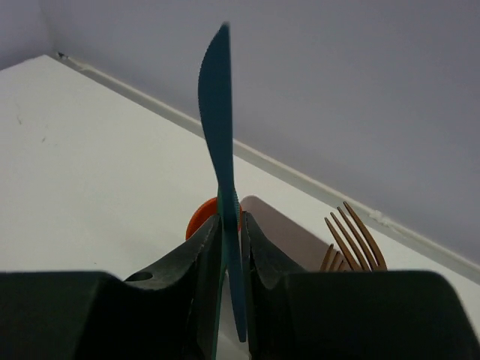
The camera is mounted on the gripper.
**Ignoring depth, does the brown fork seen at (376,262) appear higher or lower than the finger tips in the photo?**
Lower.

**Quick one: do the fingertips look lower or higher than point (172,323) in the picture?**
Higher.

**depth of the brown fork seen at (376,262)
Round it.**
6 inches.

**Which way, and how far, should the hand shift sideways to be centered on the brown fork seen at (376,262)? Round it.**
3 inches right.

